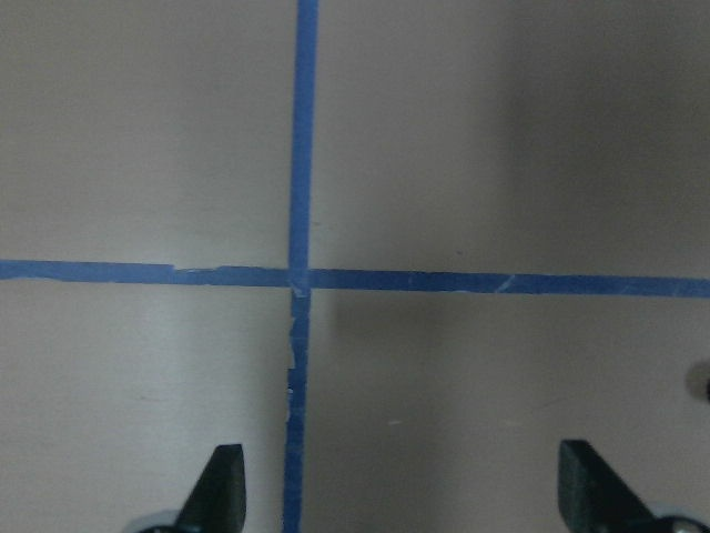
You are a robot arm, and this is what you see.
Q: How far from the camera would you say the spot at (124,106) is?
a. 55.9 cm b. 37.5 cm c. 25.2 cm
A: c
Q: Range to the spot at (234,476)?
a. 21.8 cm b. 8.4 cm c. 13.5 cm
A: c
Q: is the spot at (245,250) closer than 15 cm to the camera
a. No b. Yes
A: a
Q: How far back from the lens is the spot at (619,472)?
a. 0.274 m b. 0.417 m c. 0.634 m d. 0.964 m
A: a
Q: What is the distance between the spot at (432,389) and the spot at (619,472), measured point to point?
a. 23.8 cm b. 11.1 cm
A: b
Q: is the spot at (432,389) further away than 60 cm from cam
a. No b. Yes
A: a
